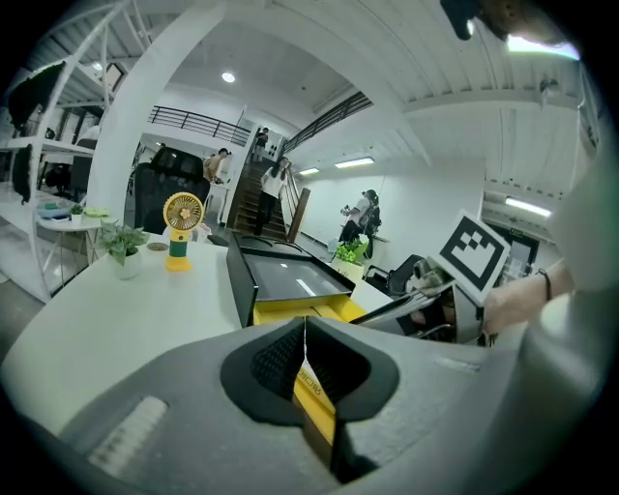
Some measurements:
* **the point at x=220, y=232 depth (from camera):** 2.3 metres.
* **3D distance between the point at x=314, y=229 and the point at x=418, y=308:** 4.7 metres.
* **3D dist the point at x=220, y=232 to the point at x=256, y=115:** 6.7 metres.
